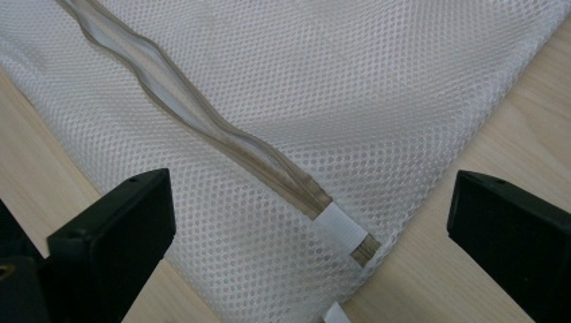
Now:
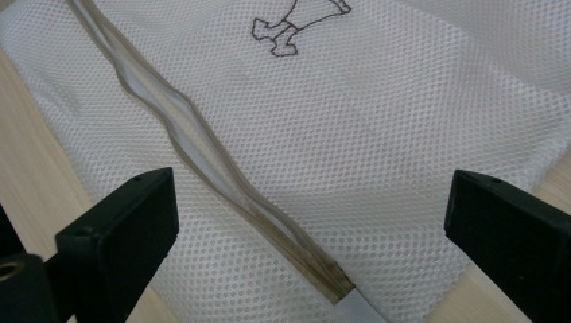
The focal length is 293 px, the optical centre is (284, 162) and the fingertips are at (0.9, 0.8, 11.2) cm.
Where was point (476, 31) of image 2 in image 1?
out of view
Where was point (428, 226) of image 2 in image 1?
[402, 135]
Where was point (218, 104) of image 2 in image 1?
[186, 46]
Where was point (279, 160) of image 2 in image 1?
[251, 94]
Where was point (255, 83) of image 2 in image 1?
[222, 22]
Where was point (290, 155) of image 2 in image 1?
[262, 87]
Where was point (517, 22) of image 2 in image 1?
out of view
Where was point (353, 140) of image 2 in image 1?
[324, 67]
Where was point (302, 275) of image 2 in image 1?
[279, 195]
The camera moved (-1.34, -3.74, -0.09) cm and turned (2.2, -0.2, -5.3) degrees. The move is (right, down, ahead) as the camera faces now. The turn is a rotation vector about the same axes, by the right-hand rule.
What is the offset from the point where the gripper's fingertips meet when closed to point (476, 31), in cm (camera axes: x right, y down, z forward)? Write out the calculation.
Same point in image 1: out of view, so can't triangulate
Depth ≈ 20.4 cm
Right of the camera ≈ 13.5 cm
Down from the camera ≈ -9.2 cm
From the fingertips = (right, down, depth) − fingertips = (13.5, -9.2, 20.4) − (0.9, 0.8, 11.2) = (12.6, -10.0, 9.2) cm
Between the fingers? no
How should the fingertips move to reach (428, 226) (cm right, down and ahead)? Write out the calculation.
Same point in image 1: (402, 135)
Lens distortion: small
Without the rotation = (402, 135) rotated by (-2.2, 0.2, 5.3) degrees = (404, 157)
Shift in y = 157 − 226 = -69 px
Pixels from centre = 157 − 162 = -5 px
Depth = (focal length × move down − pixels from centre × move ahead) ÷ shift = (293 × (-3.74) − (-5) × (-0.09)) ÷ (-69) = (-1095.82 − 0.45) ÷ (-69) = -1096.27 ÷ (-69) = 15.9 cm
Right of the camera = (x − centre x) × depth ÷ focal length = (428 − 284) × 15.9 ÷ 293 = 7.8 cm
Down from the camera = (y − centre y) × depth ÷ focal length = (226 − 162) × 15.9 ÷ 293 = 3.5 cm
From the fingertips = (right, down, depth) − fingertips = (7.8, 3.5, 15.9) − (0.9, 0.8, 11.2) = (6.9, 2.7, 4.7) cm
Between the fingers? no
